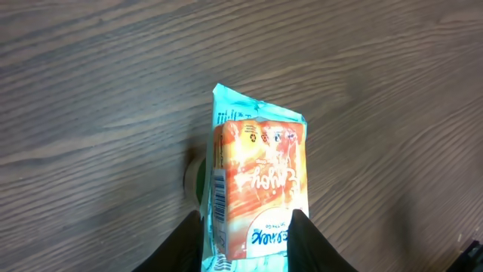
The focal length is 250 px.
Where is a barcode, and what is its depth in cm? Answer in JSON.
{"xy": [220, 200], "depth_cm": 13.5}
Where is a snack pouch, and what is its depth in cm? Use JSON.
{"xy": [255, 178], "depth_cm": 13.5}
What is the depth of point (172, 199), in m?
0.242
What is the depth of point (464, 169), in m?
0.421
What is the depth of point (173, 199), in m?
0.243
